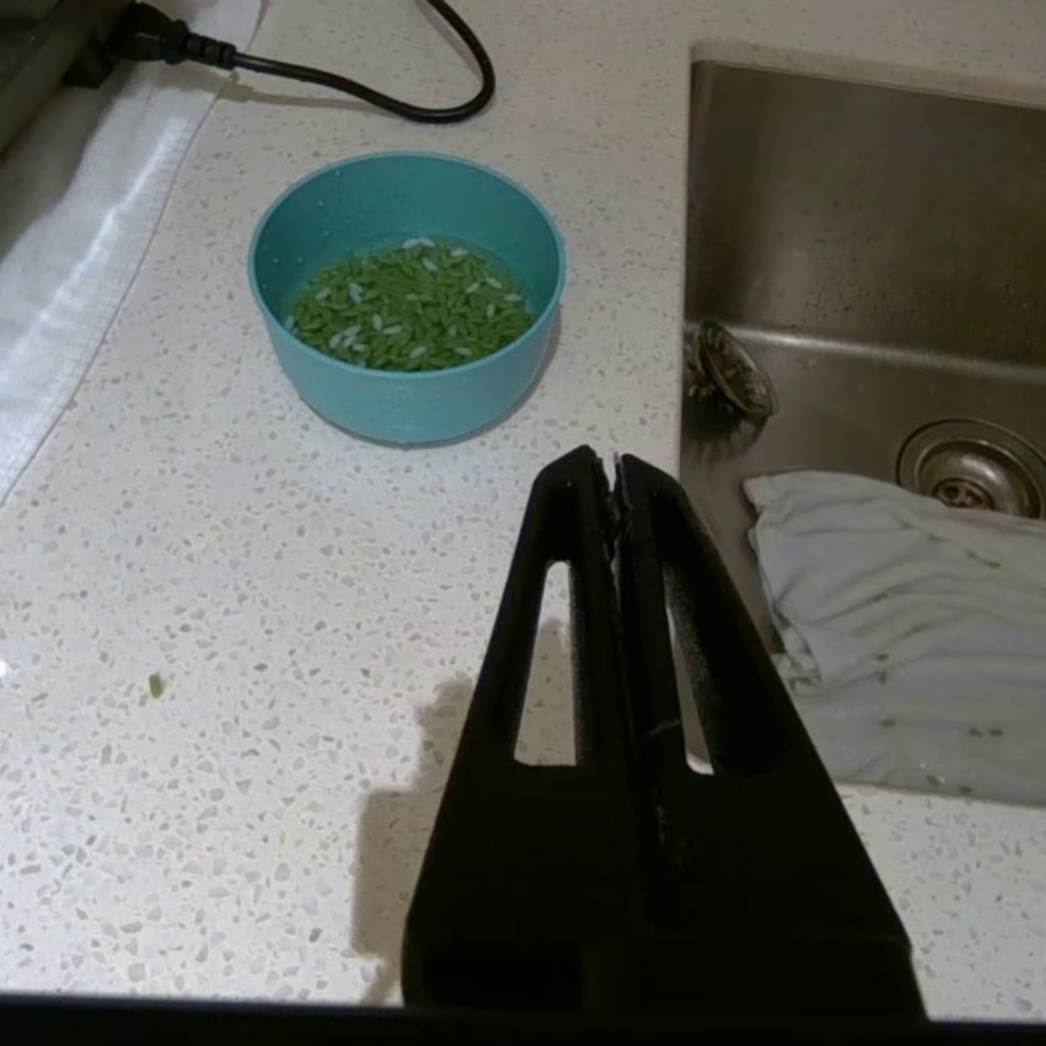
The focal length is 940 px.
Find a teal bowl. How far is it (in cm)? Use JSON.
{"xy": [382, 198], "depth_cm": 34.5}
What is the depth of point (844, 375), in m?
0.599
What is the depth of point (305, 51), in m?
0.442
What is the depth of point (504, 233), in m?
0.347
